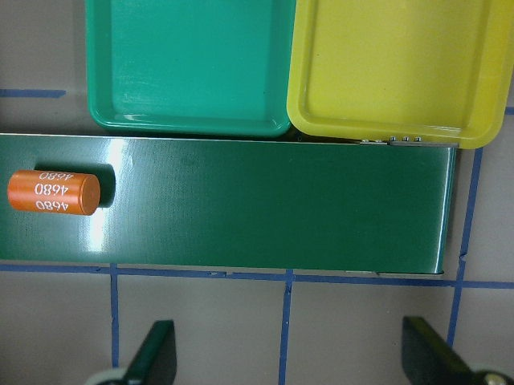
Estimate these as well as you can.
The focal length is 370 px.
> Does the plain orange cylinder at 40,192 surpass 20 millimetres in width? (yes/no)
yes
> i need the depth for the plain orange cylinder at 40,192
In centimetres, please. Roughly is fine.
I'd say 40 centimetres.
